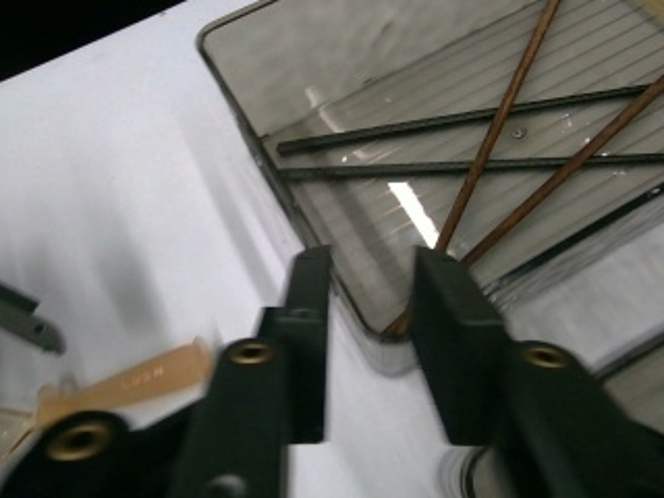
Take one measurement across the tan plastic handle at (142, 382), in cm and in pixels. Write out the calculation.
True span ~ 8.2 cm
Endpoints: (36, 424), (210, 356)
Span in the image = sqrt((210 - 36)**2 + (424 - 356)**2) = 187 px
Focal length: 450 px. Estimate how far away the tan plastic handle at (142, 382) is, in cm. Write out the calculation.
Depth = focal length * true span / span in the image = 450 * 8.2 / 187 = 19.7 cm
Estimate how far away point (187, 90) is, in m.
0.283
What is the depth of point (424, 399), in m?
0.191
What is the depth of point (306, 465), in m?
0.186
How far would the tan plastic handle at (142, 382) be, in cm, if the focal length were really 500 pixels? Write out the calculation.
Depth = focal length * true span / span in the image = 500 * 8.2 / 187 = 21.9 cm
